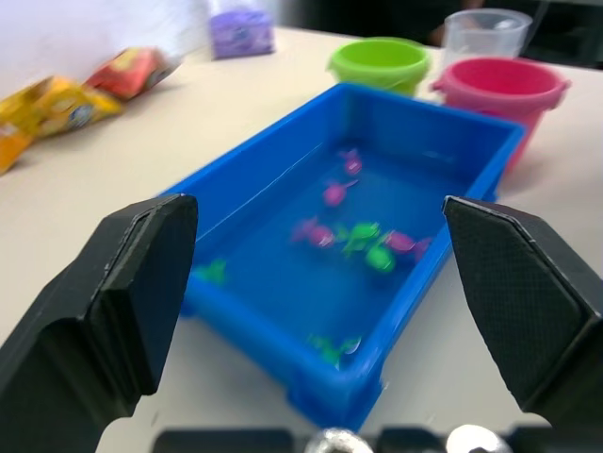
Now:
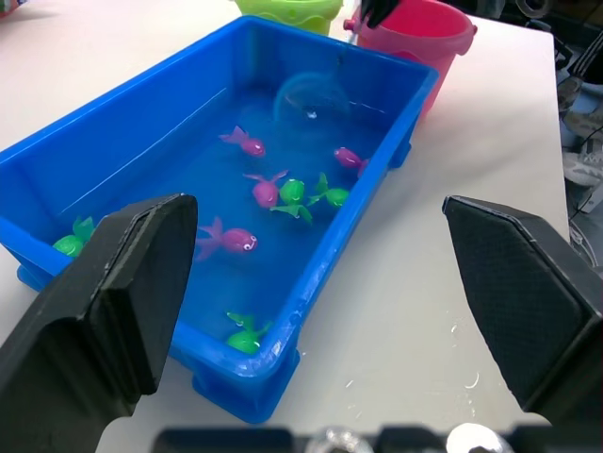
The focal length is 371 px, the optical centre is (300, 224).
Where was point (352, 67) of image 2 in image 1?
[439, 125]
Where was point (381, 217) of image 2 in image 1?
hidden
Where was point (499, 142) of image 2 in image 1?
[597, 194]
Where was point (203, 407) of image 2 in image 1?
[296, 419]
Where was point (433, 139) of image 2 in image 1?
[521, 190]
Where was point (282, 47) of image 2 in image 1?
[373, 109]
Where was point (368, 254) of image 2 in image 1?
[452, 297]
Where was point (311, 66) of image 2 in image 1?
[400, 125]
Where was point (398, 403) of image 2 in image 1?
hidden
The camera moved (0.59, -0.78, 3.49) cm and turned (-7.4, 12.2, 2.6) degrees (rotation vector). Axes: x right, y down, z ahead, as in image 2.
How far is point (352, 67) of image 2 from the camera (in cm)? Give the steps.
Match in image 1: (439, 125)
Lens distortion: small
With the camera's turn undone = (439, 125) rotated by (7.4, -12.2, -2.6) degrees = (353, 74)
Disparity in y = 74 - 67 = 7 px, too small to triangulate
Depth: about 34.0 cm
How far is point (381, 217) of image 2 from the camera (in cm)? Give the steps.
Match in image 1: hidden, so can't triangulate
Depth: about 30.3 cm
